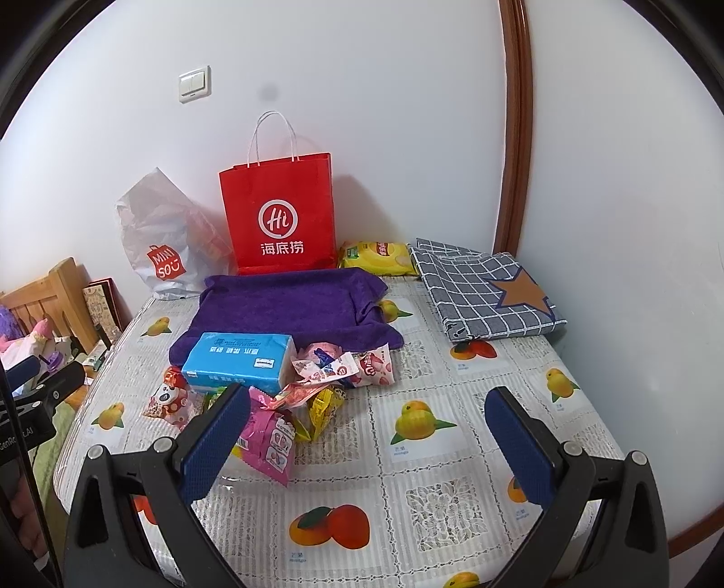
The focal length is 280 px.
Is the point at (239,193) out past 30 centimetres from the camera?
Yes.
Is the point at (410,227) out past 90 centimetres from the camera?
No.
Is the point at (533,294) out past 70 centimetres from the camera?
No.
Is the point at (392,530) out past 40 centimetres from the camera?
No.
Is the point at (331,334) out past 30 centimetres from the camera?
Yes.
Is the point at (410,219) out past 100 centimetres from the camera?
No.
